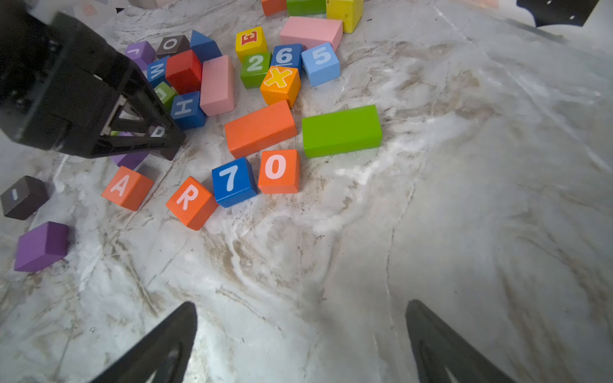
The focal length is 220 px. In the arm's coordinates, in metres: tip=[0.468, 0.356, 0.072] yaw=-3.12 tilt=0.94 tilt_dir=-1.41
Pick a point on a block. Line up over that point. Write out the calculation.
Block: pixel (127, 187)
Where the gripper would land: (317, 310)
Error right in the picture ≈ -0.160 m
Error up in the picture ≈ 0.085 m
Picture right, in the arm's axes = (cos(yaw), sin(yaw)) = (cos(-3.12), sin(-3.12)) = (-1.000, -0.022)
Picture up, in the arm's axes = (-sin(yaw), cos(yaw)) = (0.022, -1.000)
Move = error right * picture right + error up * picture up = -0.160 * (-1.000, -0.022) + 0.085 * (0.022, -1.000) = (0.162, -0.081) m
New position = tip + move = (0.468, 0.356) + (0.162, -0.081) = (0.630, 0.275) m
Distance to move = sqrt(0.162^2 + (-0.081)^2) = 0.181 m
Lined up before moving (within 0.02 m)? 0.181 >= 0.02, so no
